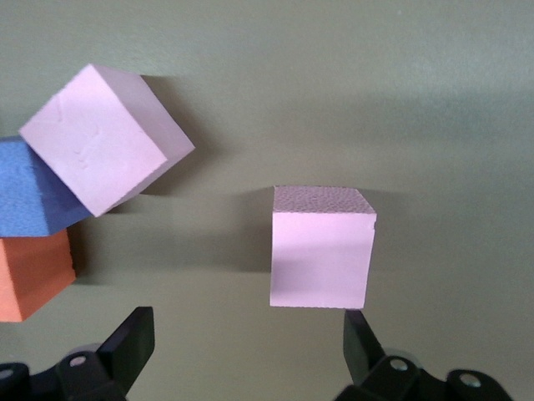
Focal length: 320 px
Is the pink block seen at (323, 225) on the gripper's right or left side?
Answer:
right
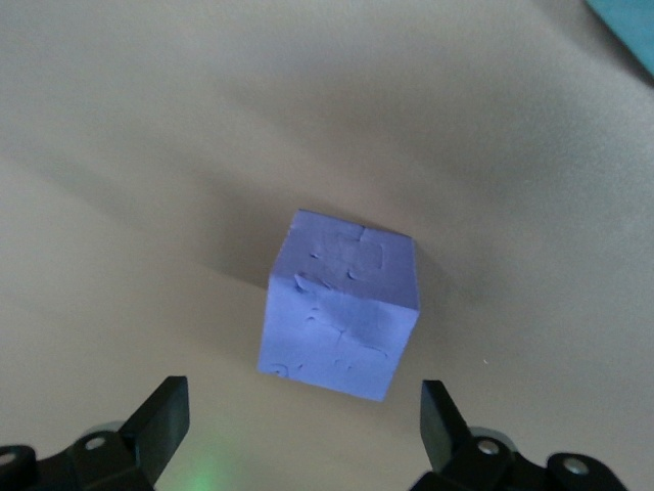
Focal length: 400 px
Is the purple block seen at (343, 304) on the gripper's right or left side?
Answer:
right
